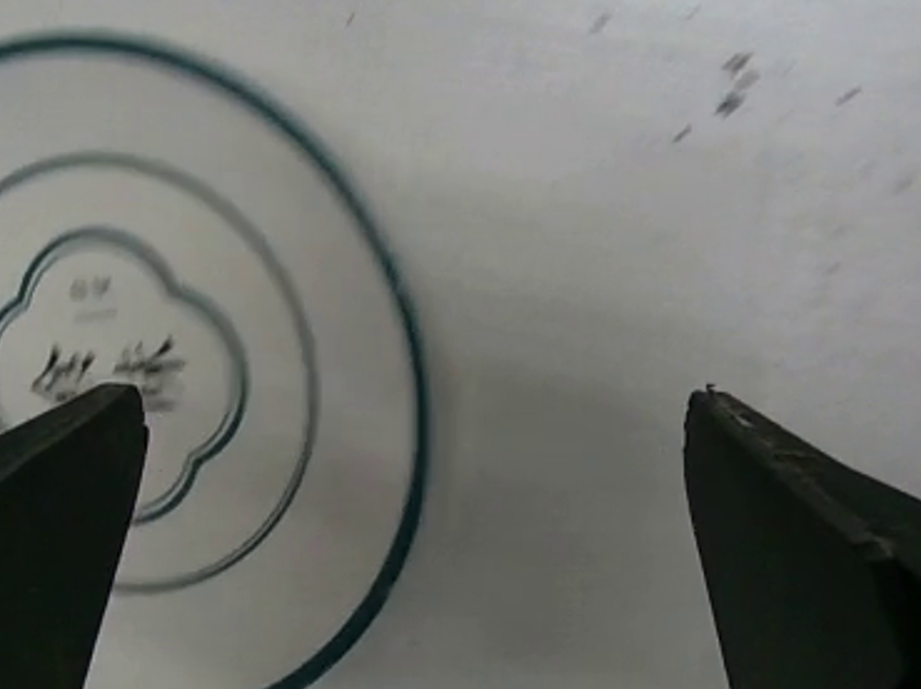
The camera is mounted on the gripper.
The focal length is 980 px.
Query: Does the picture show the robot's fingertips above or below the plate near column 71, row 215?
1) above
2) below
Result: 2) below
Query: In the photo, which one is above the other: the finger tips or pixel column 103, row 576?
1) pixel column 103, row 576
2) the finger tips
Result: 2) the finger tips
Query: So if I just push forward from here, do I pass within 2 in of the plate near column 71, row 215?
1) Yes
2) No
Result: 2) No
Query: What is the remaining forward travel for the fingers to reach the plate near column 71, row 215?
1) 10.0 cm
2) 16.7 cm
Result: 1) 10.0 cm
